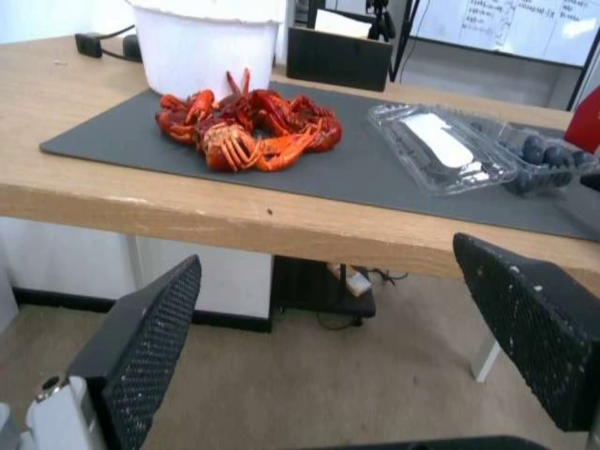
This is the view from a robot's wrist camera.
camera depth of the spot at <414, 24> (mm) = 2438
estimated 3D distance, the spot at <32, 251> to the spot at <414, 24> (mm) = 2661
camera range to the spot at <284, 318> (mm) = 1248
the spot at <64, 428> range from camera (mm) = 61
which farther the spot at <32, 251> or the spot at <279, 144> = spot at <32, 251>
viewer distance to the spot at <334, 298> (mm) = 1265
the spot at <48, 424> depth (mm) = 61
